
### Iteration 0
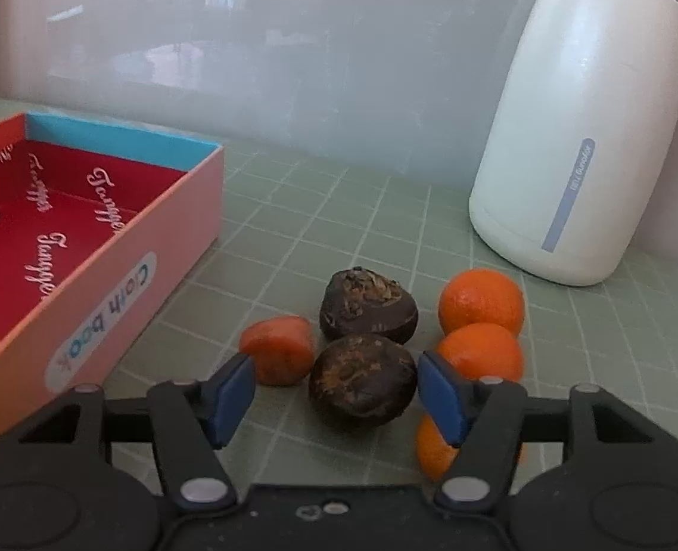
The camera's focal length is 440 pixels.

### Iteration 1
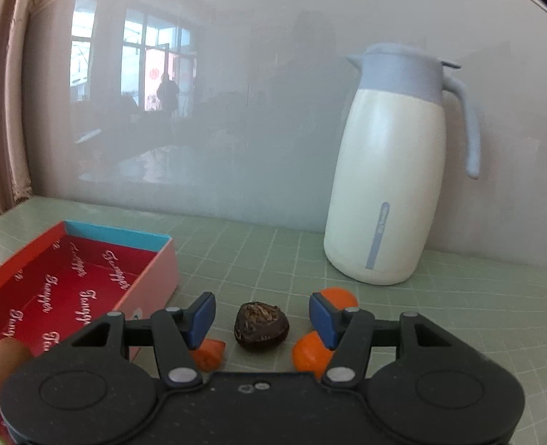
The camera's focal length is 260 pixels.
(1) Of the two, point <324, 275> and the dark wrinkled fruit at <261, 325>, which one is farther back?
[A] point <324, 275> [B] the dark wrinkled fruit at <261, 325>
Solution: A
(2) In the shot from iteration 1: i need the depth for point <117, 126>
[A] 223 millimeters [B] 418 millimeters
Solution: B
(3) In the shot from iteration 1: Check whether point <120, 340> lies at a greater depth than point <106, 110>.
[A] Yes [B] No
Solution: B
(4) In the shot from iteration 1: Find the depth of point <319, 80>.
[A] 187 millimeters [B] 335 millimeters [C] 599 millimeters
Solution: B
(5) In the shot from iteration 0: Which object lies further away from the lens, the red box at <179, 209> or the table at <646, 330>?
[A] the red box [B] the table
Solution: B
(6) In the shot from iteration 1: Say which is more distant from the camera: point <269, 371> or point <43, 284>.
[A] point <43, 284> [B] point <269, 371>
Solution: A
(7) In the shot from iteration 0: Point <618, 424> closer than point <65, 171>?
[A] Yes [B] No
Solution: A
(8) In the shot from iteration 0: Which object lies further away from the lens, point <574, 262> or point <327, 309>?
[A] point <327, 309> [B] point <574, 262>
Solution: B
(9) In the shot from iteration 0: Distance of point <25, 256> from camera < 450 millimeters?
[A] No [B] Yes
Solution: B
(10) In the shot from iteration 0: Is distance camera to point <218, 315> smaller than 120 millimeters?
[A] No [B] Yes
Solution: A
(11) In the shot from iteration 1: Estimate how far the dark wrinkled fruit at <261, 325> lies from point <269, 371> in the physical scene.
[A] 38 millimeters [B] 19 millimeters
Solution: A
